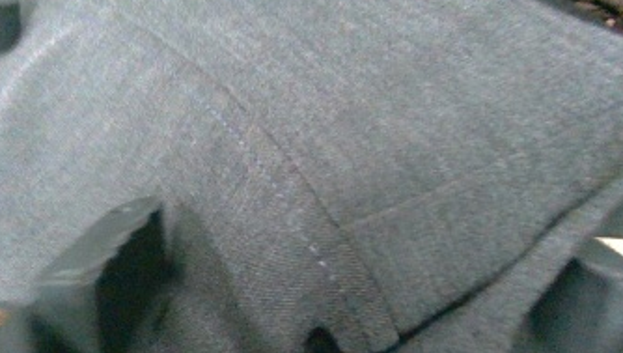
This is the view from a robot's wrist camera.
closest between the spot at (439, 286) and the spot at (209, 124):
spot at (439, 286)
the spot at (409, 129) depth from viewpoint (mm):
91
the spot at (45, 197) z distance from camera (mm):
126
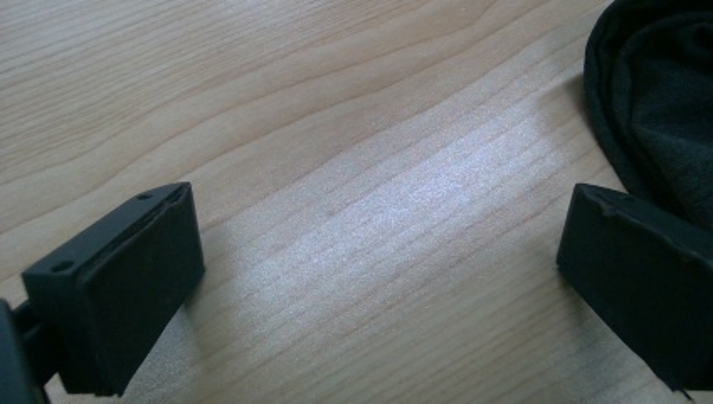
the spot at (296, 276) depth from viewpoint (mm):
97
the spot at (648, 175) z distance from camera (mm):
103
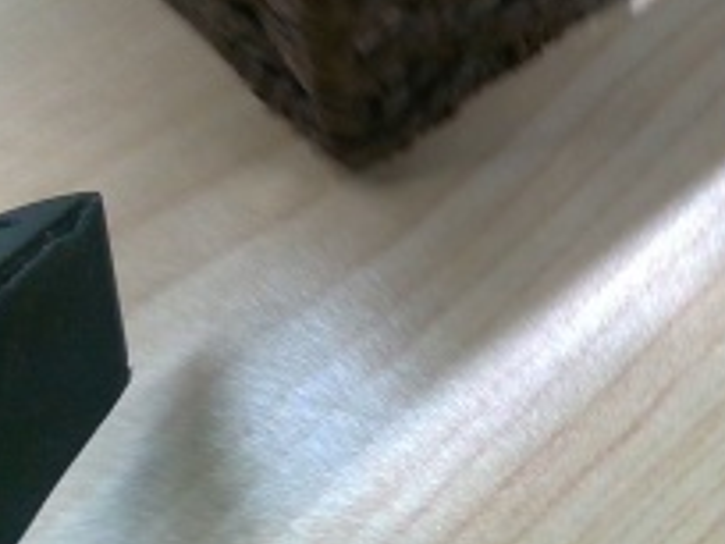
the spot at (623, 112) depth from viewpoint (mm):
128
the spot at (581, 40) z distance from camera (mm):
134
